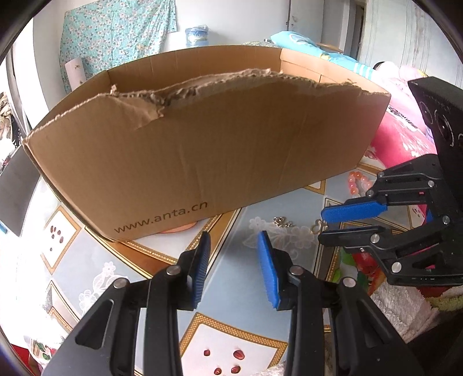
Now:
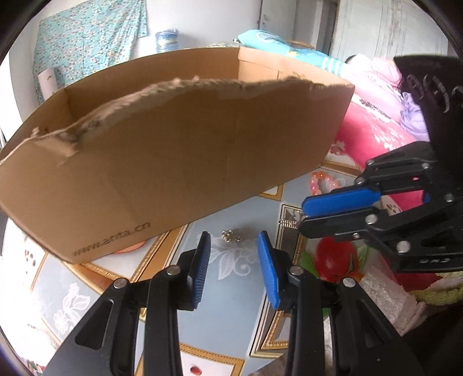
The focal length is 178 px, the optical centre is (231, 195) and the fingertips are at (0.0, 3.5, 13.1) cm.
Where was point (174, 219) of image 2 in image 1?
[231, 202]
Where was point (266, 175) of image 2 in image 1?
[313, 170]
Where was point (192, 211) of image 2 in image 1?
[248, 196]
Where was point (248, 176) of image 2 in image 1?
[301, 168]
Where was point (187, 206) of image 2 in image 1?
[245, 190]
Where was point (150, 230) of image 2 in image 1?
[204, 211]
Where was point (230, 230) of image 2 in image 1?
[280, 217]
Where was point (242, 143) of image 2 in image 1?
[304, 136]
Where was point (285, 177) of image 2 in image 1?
[327, 173]
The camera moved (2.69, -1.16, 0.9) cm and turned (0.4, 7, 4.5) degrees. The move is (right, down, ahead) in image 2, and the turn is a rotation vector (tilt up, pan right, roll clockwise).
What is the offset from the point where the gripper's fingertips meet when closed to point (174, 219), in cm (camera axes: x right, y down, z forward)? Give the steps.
In image 1: (231, 202)
Lens distortion: small
Without the rotation = (231, 202) rotated by (-0.4, -7, -4.5) degrees = (210, 204)
Parallax in x = 210 - 174 = 36 px
Pixels from centre = 210 - 231 = -21 px
Depth = (focal length · move right - pixels from centre · move ahead) / parallax = (178 · 2.69 - (-21) · 0.9) / 36 = (478.82 - (-18.9)) / 36 = 497.72 / 36 = 13.8 cm
Right of the camera ≈ -4.6 cm
Down from the camera ≈ 2.0 cm
Offset = (right, down, depth) - fingertips = (-4.6, 2.0, 13.8) - (0.0, 3.5, 13.1) = (-4.6, -1.5, 0.7) cm
Between the fingers? maybe
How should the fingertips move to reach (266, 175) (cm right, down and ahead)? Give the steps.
In image 1: (313, 170)
Lens distortion: too large to triangulate
Estimated depth ≈ 15.6 cm
Right of the camera = (x - centre x) · depth / focal length = (266 - 231) · 15.6 / 178 = 3.1 cm
Down from the camera = (y - centre y) · depth / focal length = (175 - 195) · 15.6 / 178 = -1.8 cm
Offset = (right, down, depth) - fingertips = (3.1, -1.8, 15.6) - (0.0, 3.5, 13.1) = (3.1, -5.3, 2.5) cm
Between the fingers? no
